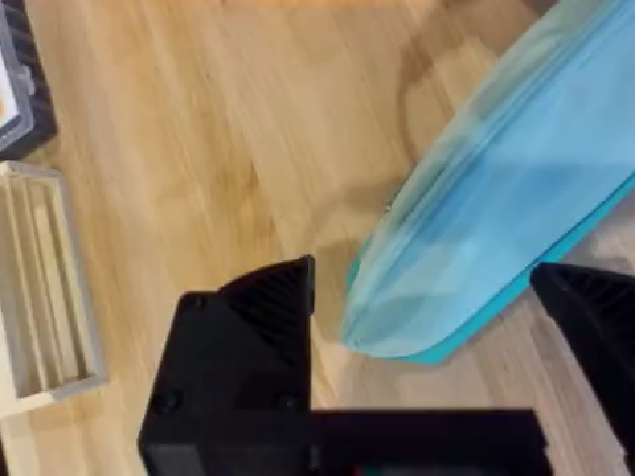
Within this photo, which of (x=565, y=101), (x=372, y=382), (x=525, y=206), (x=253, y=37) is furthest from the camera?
(x=253, y=37)

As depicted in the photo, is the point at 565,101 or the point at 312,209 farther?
the point at 312,209

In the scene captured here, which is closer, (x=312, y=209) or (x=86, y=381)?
(x=312, y=209)

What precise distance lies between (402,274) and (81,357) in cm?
28.1

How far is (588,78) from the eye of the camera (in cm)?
19.1

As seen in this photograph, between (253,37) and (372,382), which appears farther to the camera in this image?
(253,37)

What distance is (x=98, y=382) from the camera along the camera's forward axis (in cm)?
37.2

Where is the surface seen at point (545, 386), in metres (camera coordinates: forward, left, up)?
(0.268, -0.127, -0.083)

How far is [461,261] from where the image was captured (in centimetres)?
22.1

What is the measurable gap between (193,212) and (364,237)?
0.445 ft

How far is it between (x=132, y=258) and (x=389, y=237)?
0.246m

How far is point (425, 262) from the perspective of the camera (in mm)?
214

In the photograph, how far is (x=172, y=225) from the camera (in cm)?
37.0

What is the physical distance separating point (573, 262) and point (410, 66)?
0.156 meters

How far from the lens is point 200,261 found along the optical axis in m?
0.358

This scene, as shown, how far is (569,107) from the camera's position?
0.641 feet

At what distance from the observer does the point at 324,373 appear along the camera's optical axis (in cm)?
31.4

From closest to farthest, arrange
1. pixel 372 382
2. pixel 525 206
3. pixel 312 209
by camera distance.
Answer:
pixel 525 206 → pixel 372 382 → pixel 312 209

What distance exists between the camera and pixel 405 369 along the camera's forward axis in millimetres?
296

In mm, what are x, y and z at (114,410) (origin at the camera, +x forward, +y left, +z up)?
(373, 158, -134)

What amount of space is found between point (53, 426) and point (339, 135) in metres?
0.329

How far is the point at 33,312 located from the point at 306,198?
226mm

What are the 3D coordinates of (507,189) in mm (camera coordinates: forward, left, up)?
(207, -81, 21)
